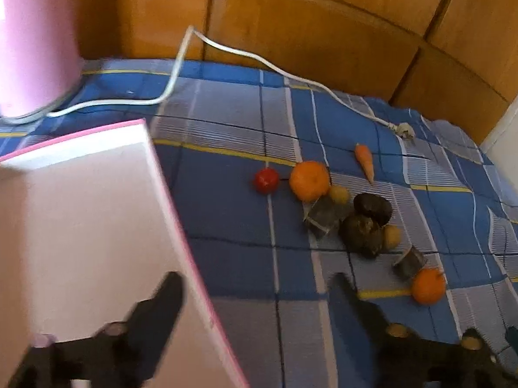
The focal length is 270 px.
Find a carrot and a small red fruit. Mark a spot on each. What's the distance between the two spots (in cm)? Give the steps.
Carrot: at (364, 160), depth: about 32.6 cm
Small red fruit: at (266, 180), depth: about 26.0 cm
Offset in the image plane: about 13.6 cm
Depth offset = 32.6 - 26.0 = 6.6 cm
Distance = sqrt(offset in the image plane^2 + depth offset^2) = sqrt(13.6^2 + 6.6^2) = 15.1 cm
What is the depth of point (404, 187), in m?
0.33
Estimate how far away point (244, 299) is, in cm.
20.0
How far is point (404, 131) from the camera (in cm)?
39.3
